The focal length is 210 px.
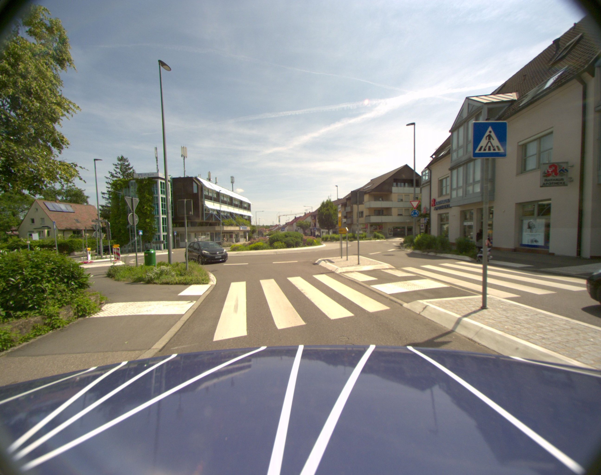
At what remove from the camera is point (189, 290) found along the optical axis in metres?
7.01

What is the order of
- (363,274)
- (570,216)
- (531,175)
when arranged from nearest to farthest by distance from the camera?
(363,274)
(570,216)
(531,175)

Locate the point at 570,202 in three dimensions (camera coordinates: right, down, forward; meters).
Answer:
(11.56, -1.61, 9.09)

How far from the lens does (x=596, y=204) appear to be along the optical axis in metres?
8.32

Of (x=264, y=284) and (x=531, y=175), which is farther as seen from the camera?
(x=531, y=175)

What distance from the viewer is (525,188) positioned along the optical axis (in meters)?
11.1

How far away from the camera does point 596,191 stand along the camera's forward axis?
829 cm

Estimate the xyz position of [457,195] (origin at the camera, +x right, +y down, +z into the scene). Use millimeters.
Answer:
(11737, -3373, 15927)

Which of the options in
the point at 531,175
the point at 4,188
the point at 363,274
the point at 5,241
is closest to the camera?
the point at 4,188

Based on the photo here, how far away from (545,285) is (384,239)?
3053 cm

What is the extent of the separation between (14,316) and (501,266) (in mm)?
13965

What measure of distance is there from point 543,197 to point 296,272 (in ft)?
40.8

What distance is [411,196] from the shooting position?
41.3 meters

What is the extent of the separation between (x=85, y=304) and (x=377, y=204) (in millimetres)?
40773

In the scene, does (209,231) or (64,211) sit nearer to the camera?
(209,231)

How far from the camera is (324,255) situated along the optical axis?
16.5 meters

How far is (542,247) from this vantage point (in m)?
10.9

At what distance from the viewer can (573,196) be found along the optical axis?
8954 mm

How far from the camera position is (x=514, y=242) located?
11.8 m

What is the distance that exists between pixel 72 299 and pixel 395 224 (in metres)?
45.3

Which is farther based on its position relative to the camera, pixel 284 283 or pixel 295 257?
pixel 295 257

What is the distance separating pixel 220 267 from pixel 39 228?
5919 cm

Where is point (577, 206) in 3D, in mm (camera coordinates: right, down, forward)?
(11533, -1413, 8829)
